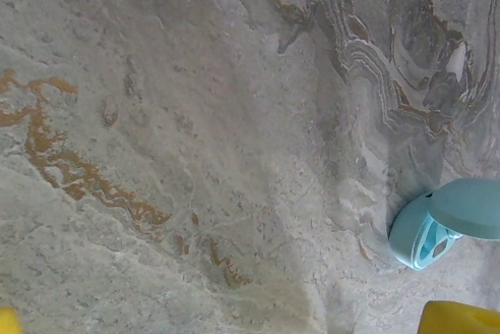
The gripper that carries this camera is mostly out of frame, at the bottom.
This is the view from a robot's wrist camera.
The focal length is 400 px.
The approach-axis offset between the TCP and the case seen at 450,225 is 0.094 meters.
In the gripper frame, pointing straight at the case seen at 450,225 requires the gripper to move down.
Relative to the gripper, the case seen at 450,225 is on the right.
